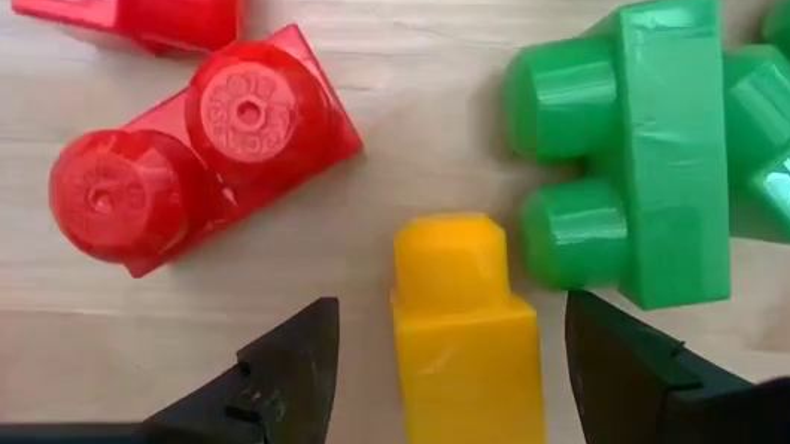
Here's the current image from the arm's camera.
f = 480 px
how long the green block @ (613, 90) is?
Roughly 6.3 centimetres.

